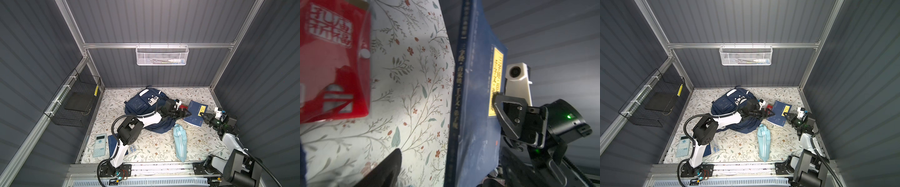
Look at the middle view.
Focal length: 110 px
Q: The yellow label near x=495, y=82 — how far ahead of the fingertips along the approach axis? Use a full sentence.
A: Measured along the approach axis, the fingertips are short of the yellow label near x=495, y=82 by 7.7 centimeters.
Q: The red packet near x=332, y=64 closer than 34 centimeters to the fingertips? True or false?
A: True
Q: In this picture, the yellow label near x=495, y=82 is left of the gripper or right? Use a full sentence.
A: In the photo, the yellow label near x=495, y=82 is found to the right of the gripper.
